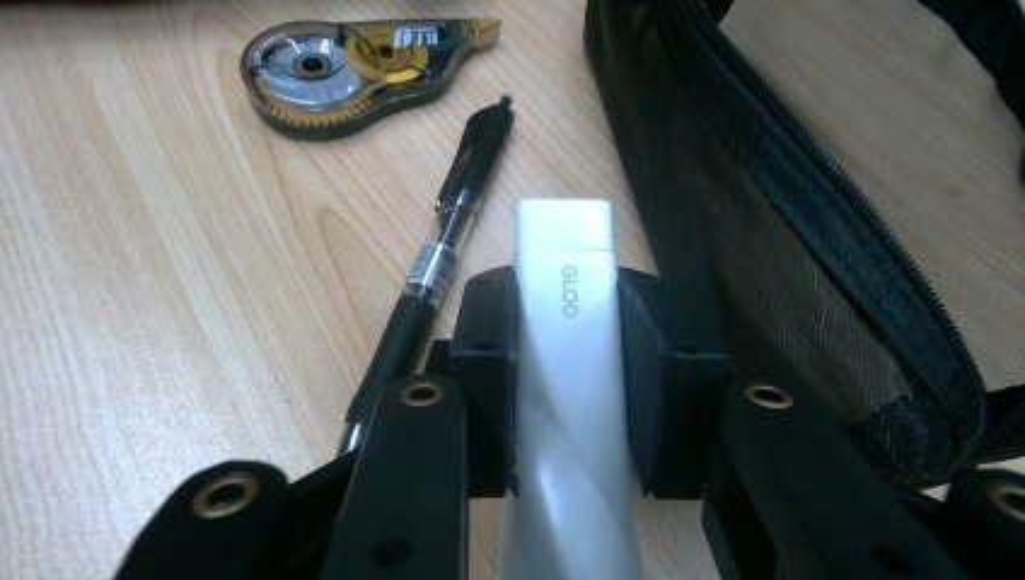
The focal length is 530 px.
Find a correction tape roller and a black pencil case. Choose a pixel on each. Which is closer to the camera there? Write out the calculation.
Correction tape roller: pixel (332, 76), depth ≈ 18.4 cm
Black pencil case: pixel (789, 264), depth ≈ 10.7 cm
Compare the depths: 10.7 < 18.4
Answer: black pencil case
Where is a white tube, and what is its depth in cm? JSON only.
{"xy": [566, 520], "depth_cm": 8.4}
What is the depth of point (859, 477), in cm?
5.6
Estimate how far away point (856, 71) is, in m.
0.25
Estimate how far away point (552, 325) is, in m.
0.10
